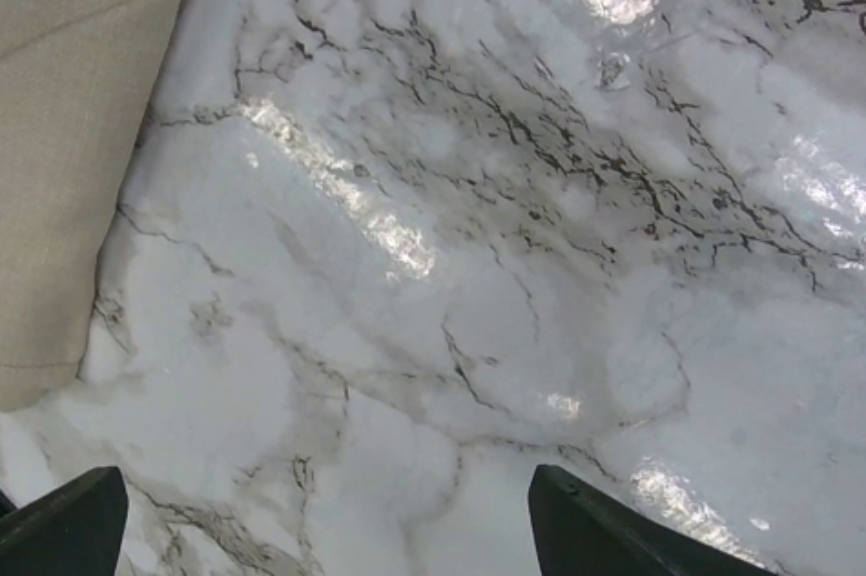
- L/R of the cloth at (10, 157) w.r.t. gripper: Left
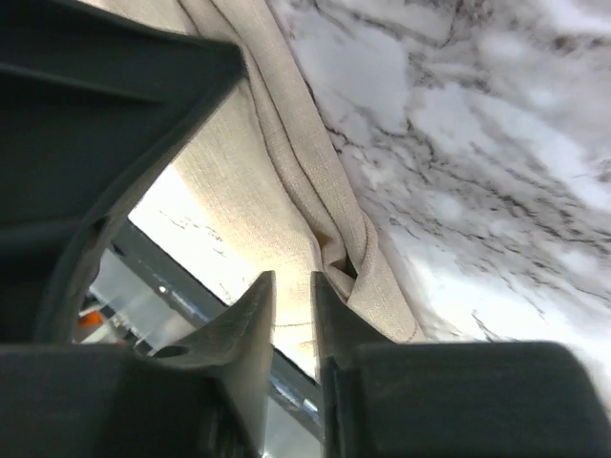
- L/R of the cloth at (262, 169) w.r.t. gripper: Left
